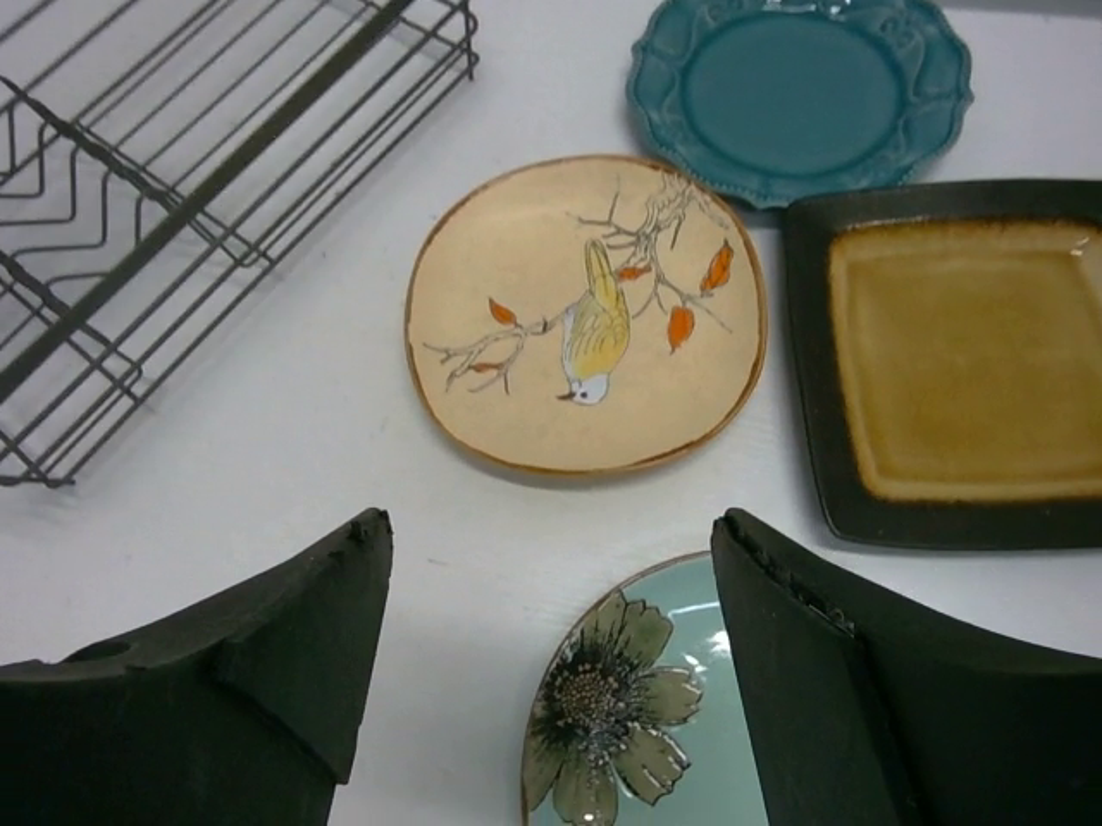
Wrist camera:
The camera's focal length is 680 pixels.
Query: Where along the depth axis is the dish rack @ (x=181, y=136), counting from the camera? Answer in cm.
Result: 47.6 centimetres
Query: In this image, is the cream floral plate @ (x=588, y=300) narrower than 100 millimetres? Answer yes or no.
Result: no
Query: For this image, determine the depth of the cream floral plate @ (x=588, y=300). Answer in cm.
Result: 39.1 centimetres
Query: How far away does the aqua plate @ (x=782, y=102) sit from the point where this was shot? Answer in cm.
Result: 42.5 centimetres
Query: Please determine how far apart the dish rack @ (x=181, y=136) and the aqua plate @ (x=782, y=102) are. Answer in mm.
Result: 413 millimetres
